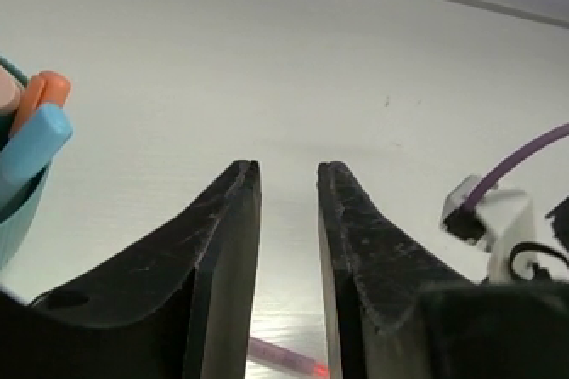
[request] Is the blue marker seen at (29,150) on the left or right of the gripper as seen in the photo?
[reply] left
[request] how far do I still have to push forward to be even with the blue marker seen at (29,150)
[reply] 11.6 centimetres
